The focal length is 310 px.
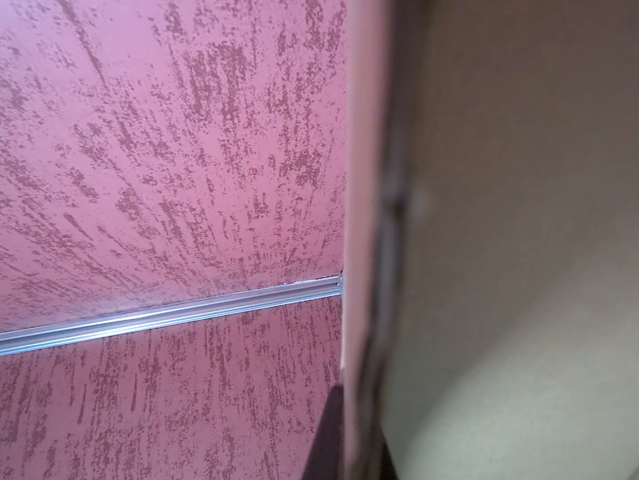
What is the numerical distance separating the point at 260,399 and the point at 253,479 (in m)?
0.126

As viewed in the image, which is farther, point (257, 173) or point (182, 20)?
point (257, 173)

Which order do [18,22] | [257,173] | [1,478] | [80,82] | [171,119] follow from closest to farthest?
[18,22] < [80,82] < [171,119] < [257,173] < [1,478]

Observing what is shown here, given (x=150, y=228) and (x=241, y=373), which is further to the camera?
(x=241, y=373)

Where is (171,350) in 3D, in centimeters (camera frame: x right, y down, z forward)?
(-31.3, 22.0, 70.6)

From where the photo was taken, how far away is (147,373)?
26.89 inches

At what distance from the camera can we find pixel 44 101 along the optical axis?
253 millimetres

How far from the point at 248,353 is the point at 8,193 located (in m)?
0.501

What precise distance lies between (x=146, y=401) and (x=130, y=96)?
0.600 metres

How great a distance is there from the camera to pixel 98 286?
22.12 inches

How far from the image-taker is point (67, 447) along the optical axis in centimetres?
62.2

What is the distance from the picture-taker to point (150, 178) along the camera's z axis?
35.1 centimetres

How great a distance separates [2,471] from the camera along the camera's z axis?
1.968 feet

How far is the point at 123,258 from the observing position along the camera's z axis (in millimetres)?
493

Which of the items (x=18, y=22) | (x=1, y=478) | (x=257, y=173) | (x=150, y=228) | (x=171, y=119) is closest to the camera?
(x=18, y=22)

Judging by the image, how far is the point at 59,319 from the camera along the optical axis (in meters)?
0.660

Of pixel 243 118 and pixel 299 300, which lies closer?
pixel 243 118

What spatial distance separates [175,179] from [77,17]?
0.552 feet

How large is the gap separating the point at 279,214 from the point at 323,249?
174 millimetres

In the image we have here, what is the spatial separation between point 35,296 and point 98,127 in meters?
0.410

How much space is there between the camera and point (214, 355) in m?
0.712

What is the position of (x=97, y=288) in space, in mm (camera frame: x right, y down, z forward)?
(-377, 77, 571)

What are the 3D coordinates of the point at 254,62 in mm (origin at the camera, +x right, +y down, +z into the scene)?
(-52, -137, 254)
